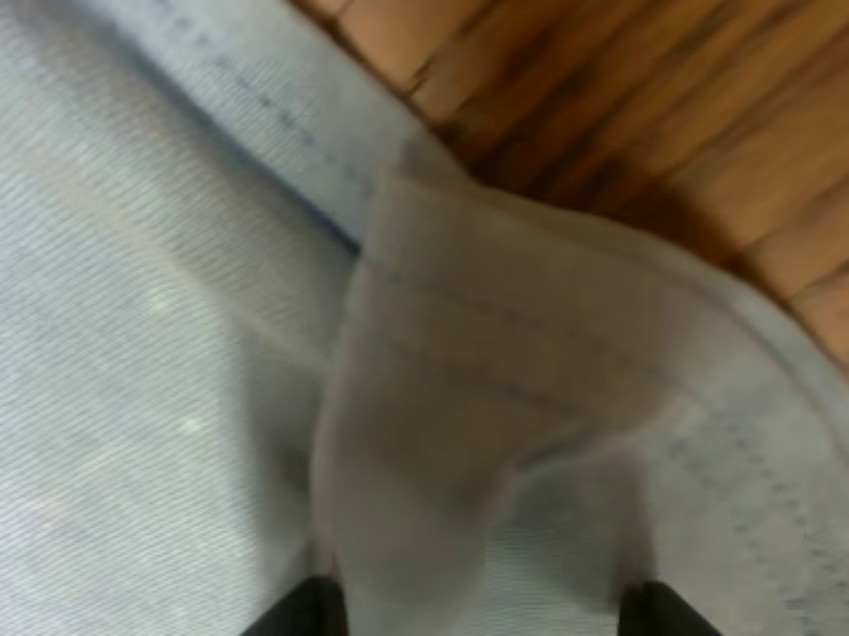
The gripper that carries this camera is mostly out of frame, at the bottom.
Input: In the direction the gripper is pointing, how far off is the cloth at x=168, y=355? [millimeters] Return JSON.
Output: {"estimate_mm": 16}
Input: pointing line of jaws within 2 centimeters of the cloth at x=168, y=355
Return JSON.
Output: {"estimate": false}
